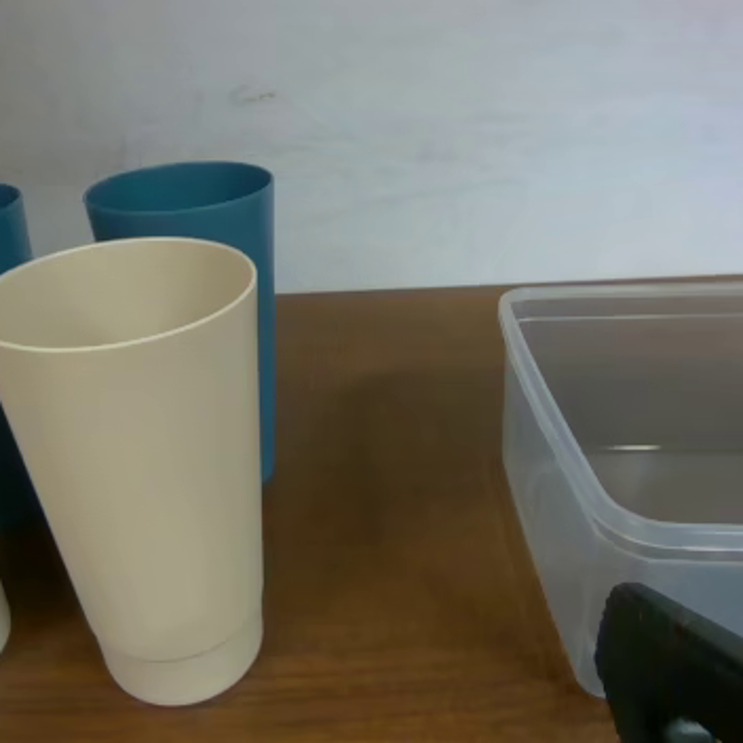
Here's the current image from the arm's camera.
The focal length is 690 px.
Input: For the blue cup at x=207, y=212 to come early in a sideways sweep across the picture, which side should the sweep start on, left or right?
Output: left
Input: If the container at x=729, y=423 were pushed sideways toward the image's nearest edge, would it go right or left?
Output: right
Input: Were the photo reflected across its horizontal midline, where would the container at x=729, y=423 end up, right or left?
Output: right
